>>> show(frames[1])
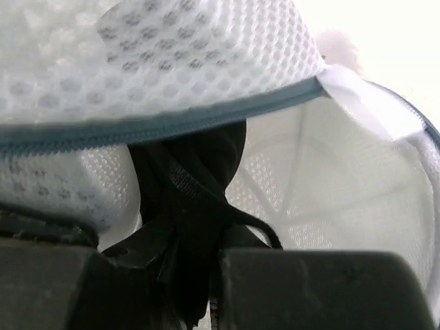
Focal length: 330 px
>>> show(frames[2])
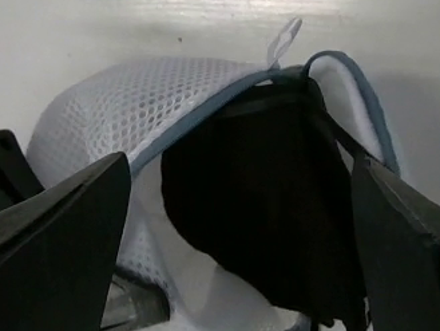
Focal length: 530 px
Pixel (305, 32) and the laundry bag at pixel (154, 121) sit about fifteen centimetres from each other.
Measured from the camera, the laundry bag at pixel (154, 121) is twenty-two centimetres away.
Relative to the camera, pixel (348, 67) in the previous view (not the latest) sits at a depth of twenty-four centimetres.
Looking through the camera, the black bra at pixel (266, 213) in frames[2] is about twenty-three centimetres away.
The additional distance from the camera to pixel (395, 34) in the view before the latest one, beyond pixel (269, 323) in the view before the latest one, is nineteen centimetres.
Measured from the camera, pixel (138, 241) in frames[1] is eight centimetres away.
